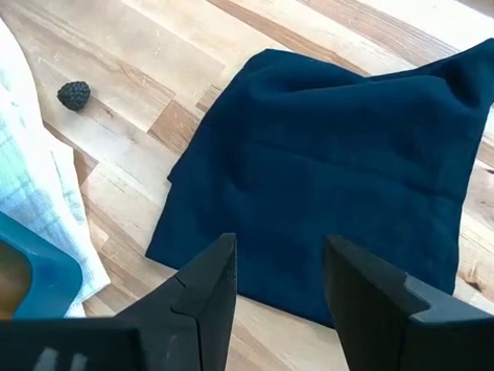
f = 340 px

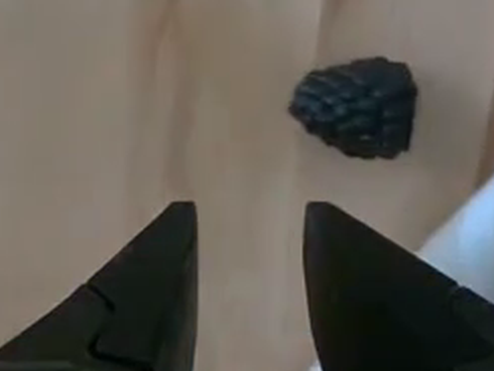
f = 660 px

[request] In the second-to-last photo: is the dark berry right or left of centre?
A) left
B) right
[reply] A) left
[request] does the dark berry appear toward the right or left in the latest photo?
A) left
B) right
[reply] B) right
